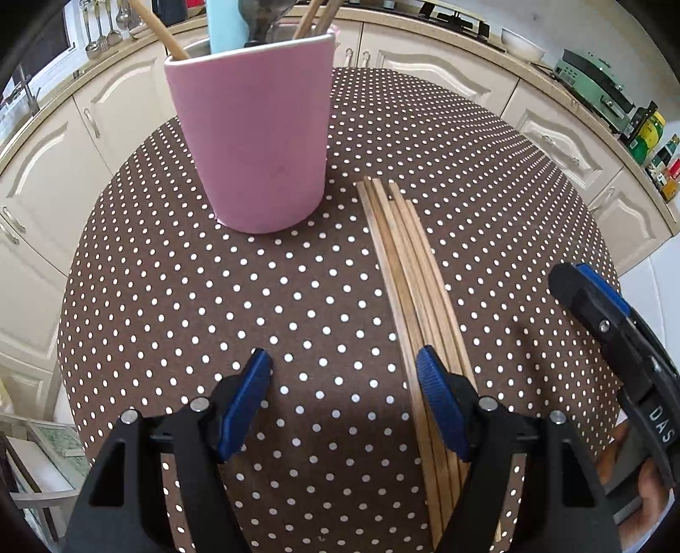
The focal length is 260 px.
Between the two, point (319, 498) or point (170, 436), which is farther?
point (319, 498)

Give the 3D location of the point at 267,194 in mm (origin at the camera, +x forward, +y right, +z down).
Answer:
(125, -38, -46)

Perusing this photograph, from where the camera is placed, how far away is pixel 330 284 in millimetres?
138

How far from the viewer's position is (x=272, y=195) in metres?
0.127

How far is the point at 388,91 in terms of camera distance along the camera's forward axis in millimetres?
257

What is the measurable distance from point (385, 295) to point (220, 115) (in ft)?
0.387

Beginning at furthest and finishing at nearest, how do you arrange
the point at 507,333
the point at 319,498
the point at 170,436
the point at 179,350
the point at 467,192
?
the point at 467,192
the point at 507,333
the point at 179,350
the point at 319,498
the point at 170,436

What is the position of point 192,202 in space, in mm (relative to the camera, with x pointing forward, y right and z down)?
(154, -103, -57)

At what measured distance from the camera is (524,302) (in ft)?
0.482

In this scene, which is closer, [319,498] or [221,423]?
[221,423]

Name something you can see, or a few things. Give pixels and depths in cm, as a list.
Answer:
- counter (169, 298): 12.5 cm
- pink cup (251, 131): 9.0 cm

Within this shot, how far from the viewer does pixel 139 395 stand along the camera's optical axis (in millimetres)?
99

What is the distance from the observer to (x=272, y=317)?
127 mm

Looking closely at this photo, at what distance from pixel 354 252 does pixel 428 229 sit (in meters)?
0.055

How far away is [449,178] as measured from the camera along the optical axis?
0.189 metres

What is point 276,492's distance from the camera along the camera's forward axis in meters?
0.091

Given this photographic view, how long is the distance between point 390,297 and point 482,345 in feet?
0.201

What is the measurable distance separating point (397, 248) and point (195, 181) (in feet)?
0.505
